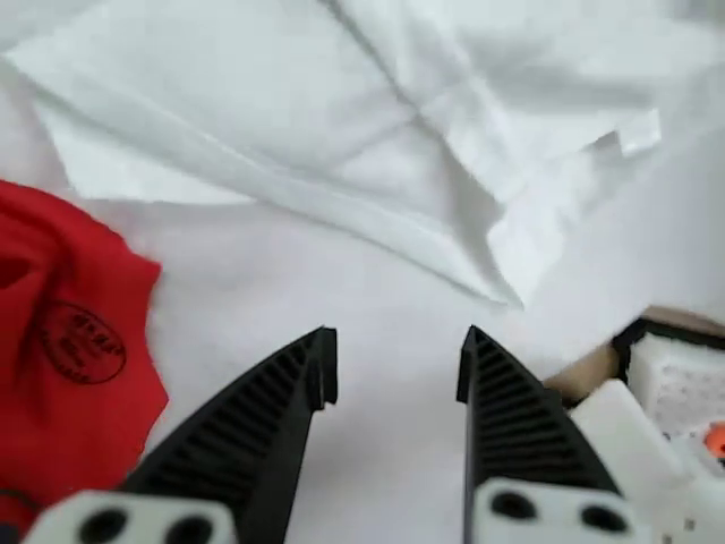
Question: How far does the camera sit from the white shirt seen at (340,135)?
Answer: 0.168m.

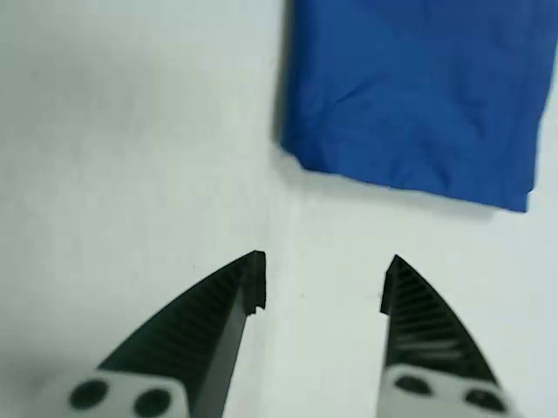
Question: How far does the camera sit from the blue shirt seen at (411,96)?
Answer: 0.248m.

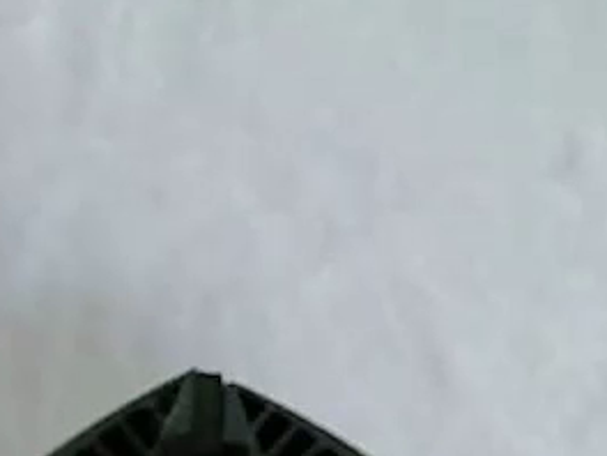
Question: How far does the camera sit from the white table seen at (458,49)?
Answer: 0.176m.

